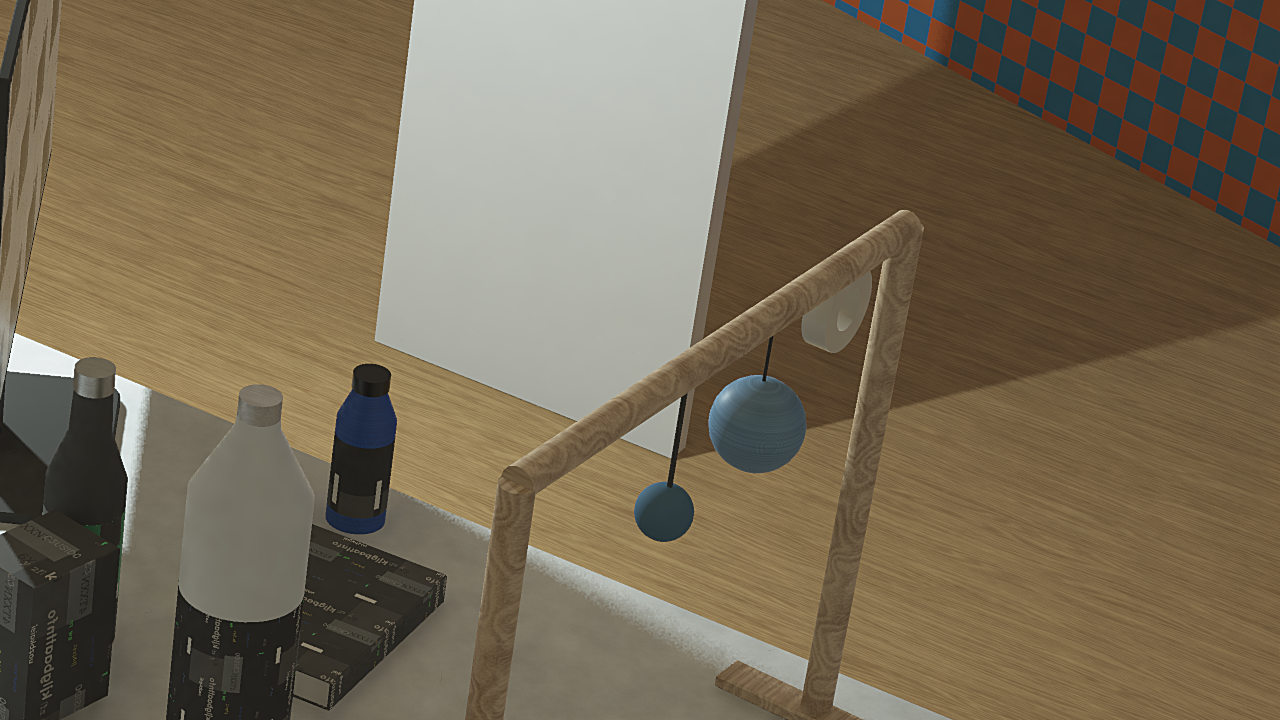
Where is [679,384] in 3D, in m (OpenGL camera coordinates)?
(0.025, -0.016, -2.557)

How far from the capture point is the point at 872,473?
2897 mm

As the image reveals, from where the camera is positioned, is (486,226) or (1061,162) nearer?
(486,226)

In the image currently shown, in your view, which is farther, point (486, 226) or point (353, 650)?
point (486, 226)

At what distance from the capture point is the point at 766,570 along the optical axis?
4527 mm

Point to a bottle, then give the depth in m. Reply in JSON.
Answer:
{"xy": [242, 572], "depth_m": 2.730}

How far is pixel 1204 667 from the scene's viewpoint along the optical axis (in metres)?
4.473

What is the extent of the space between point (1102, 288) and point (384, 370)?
2.275 meters

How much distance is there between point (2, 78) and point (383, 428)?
50.8 cm

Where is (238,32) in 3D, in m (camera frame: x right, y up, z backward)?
(-0.560, 0.457, -5.565)

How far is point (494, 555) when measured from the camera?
2450mm

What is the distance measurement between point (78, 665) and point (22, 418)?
39.8 cm

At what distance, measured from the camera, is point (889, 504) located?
469.0 centimetres

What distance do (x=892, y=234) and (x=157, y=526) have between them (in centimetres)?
69.4

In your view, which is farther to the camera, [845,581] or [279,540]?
[845,581]

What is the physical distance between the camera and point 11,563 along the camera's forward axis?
282.1 cm

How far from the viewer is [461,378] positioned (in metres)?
4.812

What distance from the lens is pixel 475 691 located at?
2500mm
